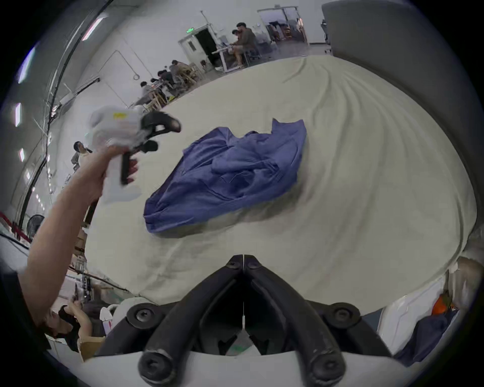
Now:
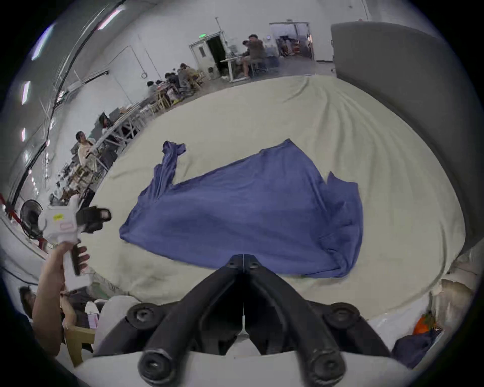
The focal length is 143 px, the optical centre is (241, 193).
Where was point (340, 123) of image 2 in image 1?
[344, 99]
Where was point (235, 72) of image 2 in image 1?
[228, 62]
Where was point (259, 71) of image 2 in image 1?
[252, 58]
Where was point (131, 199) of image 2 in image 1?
[135, 197]
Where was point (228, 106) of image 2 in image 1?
[225, 93]
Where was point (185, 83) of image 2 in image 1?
[178, 79]
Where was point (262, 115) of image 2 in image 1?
[263, 97]
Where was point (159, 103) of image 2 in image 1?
[155, 102]
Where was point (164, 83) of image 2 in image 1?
[157, 81]
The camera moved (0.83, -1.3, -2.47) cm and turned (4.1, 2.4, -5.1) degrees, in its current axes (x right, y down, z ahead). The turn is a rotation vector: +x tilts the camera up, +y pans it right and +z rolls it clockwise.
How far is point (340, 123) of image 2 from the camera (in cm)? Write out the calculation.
Same point in image 1: (344, 99)
Lens distortion: too large to triangulate
Depth by eye ≈ 37.7 cm
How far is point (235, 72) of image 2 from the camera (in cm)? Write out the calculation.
Same point in image 1: (228, 62)
Lens distortion: too large to triangulate
Depth by eye ≈ 325.5 cm
